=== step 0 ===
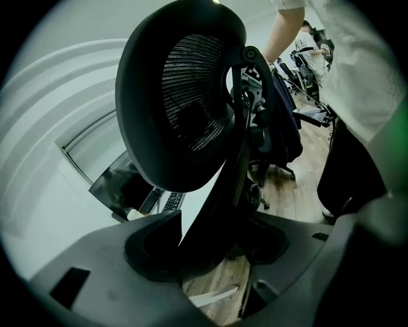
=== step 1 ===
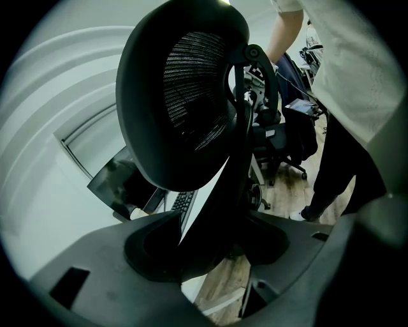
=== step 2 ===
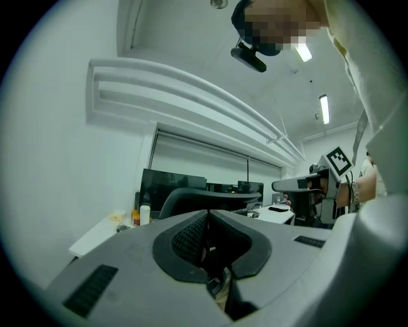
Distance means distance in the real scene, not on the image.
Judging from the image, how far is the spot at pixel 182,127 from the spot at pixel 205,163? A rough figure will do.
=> 62 cm.
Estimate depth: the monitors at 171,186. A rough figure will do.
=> 84 cm.
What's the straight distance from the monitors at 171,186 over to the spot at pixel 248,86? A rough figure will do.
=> 251 cm.
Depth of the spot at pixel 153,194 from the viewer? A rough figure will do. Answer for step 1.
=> 61 cm.
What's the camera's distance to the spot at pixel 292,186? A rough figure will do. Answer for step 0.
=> 80 cm.
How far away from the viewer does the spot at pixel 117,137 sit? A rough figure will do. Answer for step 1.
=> 75 cm.
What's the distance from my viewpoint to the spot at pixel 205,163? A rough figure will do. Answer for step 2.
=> 148 cm.
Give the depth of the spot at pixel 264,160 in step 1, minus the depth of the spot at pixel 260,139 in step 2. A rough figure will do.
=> -67 cm.
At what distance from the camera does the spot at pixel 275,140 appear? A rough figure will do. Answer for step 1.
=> 75 cm.
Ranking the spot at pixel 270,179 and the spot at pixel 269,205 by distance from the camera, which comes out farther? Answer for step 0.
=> The spot at pixel 270,179.
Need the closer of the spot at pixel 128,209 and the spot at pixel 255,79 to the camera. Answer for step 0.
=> The spot at pixel 255,79.
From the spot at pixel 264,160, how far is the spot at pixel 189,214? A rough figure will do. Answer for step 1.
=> 109 cm.
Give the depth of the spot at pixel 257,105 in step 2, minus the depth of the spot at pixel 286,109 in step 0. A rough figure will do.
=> 158 cm.
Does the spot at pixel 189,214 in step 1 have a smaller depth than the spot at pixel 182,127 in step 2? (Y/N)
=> Y.
